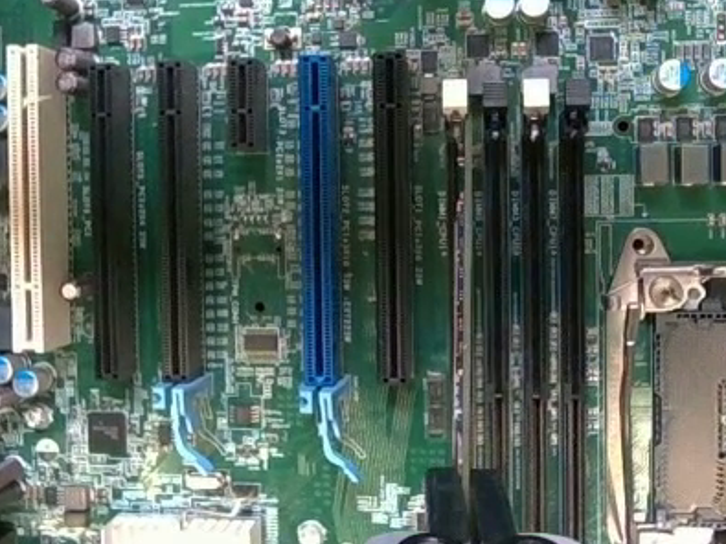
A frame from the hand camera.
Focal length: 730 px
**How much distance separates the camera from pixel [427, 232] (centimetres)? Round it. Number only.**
20

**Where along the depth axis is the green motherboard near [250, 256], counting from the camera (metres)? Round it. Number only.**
0.21

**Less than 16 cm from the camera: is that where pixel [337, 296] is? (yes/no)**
no

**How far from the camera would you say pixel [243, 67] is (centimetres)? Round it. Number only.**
20

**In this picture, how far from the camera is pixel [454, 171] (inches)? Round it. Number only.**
8

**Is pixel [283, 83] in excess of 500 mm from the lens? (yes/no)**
no

